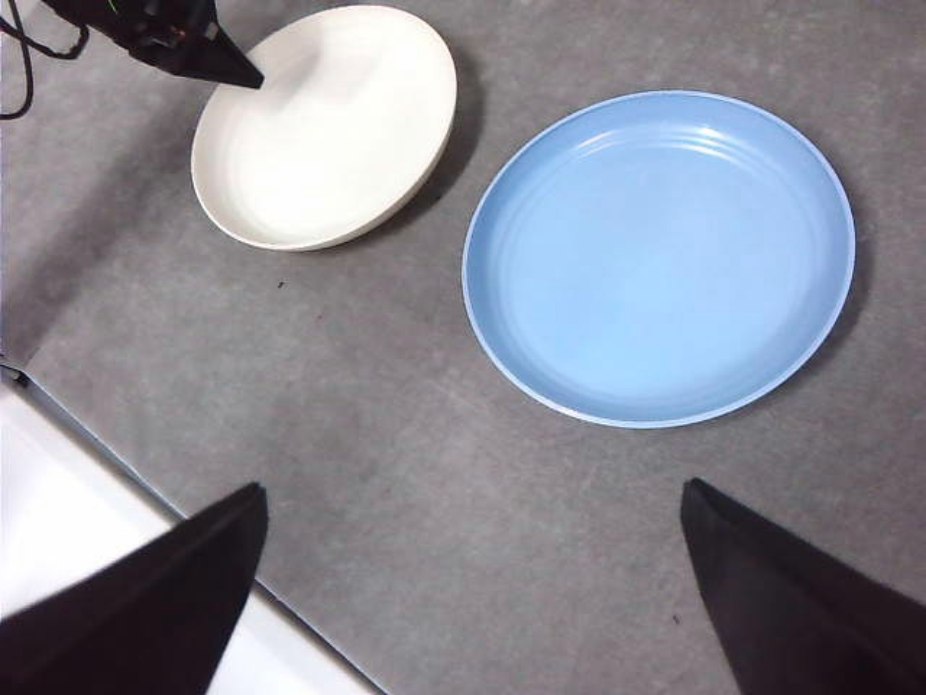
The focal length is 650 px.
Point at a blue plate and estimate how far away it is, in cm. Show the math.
Location: (660, 252)
Edge pixels: (463, 259), (852, 259)
Size in the image = 852 - 463 = 389 px
Real size ≈ 19.8 cm
Distance from the camera = focal length * real size / size in the image = 650 * 19.8 / 389 = 33.1 cm
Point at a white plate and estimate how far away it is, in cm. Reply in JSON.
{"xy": [307, 159], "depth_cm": 47.2}
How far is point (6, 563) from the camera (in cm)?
42.4
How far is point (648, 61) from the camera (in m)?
0.42
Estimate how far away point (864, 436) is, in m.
0.30
